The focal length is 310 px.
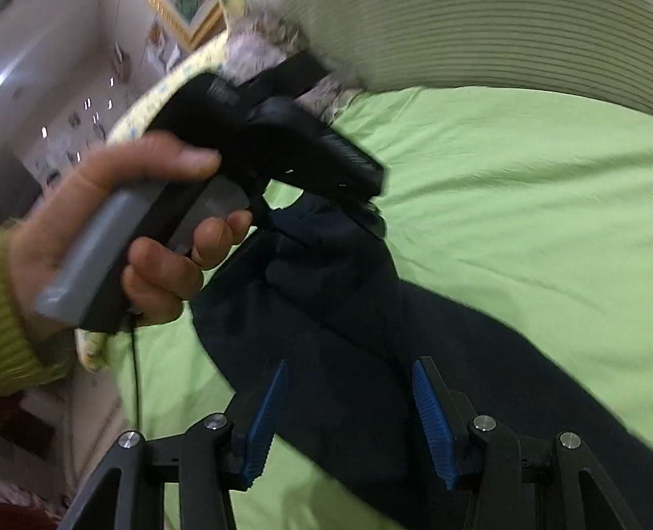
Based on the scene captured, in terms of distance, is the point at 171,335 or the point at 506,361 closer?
the point at 506,361

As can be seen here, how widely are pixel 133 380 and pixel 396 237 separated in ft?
1.28

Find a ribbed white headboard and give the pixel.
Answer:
[525,23]

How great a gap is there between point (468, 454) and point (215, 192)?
0.13m

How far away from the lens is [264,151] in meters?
0.11

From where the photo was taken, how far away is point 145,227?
102 mm

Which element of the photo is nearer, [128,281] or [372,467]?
[128,281]

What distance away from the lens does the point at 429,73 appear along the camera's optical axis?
408 mm

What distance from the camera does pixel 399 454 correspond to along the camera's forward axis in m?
0.14

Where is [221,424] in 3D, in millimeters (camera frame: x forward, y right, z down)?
(73, -30, 44)

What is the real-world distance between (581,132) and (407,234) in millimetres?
248

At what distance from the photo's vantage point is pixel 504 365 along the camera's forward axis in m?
0.15

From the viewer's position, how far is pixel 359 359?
0.629 feet

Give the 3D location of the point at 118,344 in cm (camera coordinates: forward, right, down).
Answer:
(39.8, -34.4, 12.2)

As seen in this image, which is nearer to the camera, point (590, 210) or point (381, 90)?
point (590, 210)

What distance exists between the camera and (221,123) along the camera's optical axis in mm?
94

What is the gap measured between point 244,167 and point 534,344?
0.20 m

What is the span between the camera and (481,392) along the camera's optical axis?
0.14m
